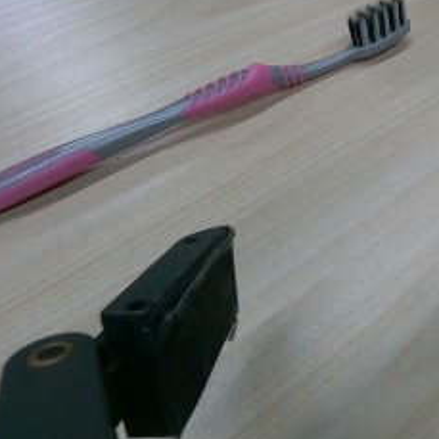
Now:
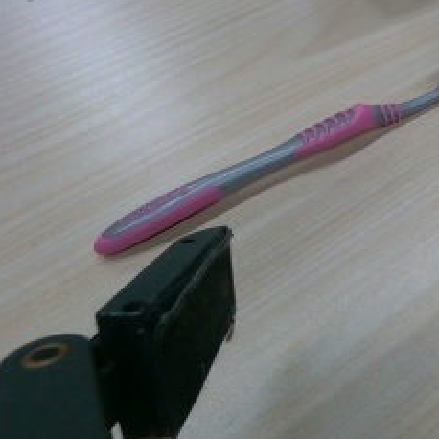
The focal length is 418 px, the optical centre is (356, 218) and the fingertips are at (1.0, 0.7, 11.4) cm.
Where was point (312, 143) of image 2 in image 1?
[200, 104]
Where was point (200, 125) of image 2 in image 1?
[88, 86]
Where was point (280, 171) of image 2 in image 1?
[168, 134]
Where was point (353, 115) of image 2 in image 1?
[247, 75]
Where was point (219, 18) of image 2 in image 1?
out of view
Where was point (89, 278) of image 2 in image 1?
out of view
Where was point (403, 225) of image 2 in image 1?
[296, 189]
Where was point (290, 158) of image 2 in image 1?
[176, 119]
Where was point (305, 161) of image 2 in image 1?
[197, 125]
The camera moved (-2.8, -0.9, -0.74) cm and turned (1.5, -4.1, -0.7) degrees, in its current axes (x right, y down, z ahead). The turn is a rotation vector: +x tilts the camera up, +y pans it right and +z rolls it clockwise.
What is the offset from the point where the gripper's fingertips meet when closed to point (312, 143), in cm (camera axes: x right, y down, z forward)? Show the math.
Same point in image 1: (200, 104)
Lens distortion: small
With the camera's turn undone = (200, 104) rotated by (-1.5, 4.1, 0.7) degrees = (235, 117)
Disparity in x = 235 - 312 = -77 px
Pixels from centre = 235 - 356 = -121 px
Depth = (focal length * move right - pixels from centre * move ahead) / disparity = (418 * (-2.8) - (-121) * (-0.74)) / (-77) = (-1170.4 - 89.54) / (-77) = -1259.94 / (-77) = 16.4 cm
Right of the camera = (x - centre x) * depth / focal length = (312 - 356) * 16.4 / 418 = -1.7 cm
Down from the camera = (y - centre y) * depth / focal length = (143 - 218) * 16.4 / 418 = -2.9 cm
Offset = (right, down, depth) - fingertips = (-1.7, -2.9, 16.4) - (1.0, 0.7, 11.4) = (-2.7, -3.6, 5.0) cm
If I closed now, would that point be between the fingertips? no
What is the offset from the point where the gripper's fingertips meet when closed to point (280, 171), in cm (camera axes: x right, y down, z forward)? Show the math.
Same point in image 1: (168, 134)
Lens distortion: small
With the camera's turn undone = (168, 134) rotated by (-1.5, 4.1, 0.7) degrees = (205, 146)
Disparity in x = 205 - 280 = -75 px
Pixels from centre = 205 - 356 = -151 px
Depth = (focal length * move right - pixels from centre * move ahead) / disparity = (418 * (-2.8) - (-151) * (-0.74)) / (-75) = (-1170.4 - 111.74) / (-75) = -1282.14 / (-75) = 17.1 cm
Right of the camera = (x - centre x) * depth / focal length = (280 - 356) * 17.1 / 418 = -3.1 cm
Down from the camera = (y - centre y) * depth / focal length = (171 - 218) * 17.1 / 418 = -1.9 cm
Offset = (right, down, depth) - fingertips = (-3.1, -1.9, 17.1) - (1.0, 0.7, 11.4) = (-4.1, -2.6, 5.7) cm
If I closed now, would that point be between the fingertips? no
